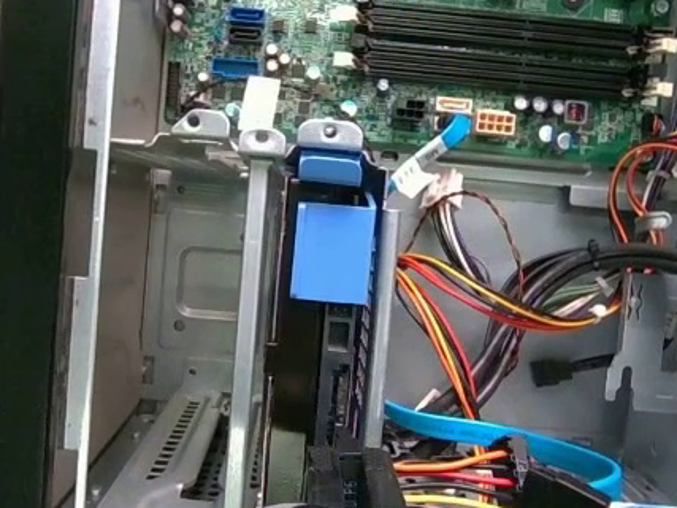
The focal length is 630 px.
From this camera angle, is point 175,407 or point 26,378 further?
point 175,407

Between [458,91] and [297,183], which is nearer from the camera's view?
[297,183]

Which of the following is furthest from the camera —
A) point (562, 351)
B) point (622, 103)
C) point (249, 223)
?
point (562, 351)

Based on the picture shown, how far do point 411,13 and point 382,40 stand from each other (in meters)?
0.018

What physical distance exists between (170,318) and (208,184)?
71mm

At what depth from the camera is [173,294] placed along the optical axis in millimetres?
320

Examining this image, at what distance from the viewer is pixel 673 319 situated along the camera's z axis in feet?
0.916

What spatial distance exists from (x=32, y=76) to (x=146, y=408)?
0.211m

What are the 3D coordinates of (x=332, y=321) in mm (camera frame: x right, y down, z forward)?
(-2, 18, 174)

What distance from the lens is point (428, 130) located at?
306mm

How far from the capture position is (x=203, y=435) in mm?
260

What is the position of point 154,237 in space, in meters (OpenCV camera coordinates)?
(-0.094, -0.009, 0.317)

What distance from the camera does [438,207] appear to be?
0.306 meters

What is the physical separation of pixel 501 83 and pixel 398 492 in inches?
8.83

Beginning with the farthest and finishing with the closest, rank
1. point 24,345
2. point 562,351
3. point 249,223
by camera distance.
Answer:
point 562,351, point 249,223, point 24,345

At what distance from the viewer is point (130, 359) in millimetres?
287

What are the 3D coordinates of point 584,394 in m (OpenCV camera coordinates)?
(0.129, 0.074, 0.337)

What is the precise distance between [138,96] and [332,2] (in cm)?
10.5

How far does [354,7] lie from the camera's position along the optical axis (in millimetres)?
293

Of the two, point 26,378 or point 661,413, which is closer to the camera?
point 26,378

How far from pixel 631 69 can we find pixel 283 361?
0.771ft

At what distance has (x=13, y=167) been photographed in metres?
0.146

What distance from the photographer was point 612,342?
331 mm
